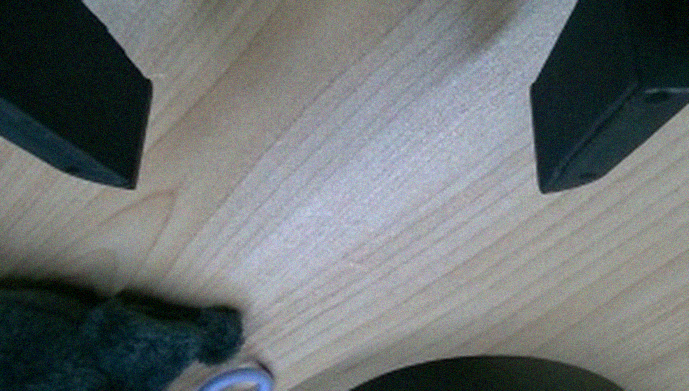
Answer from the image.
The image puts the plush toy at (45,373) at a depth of 0.14 meters.
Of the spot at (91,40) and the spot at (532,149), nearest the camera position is the spot at (91,40).
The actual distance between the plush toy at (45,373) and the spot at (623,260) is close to 0.16 meters.
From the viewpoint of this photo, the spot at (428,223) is 0.14 meters away.
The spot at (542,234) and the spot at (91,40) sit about 0.12 meters from each other.
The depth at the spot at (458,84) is 0.12 meters.
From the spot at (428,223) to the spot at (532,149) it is 0.04 meters.
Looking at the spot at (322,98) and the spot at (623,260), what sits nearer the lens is the spot at (322,98).
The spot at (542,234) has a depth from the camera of 0.14 meters.
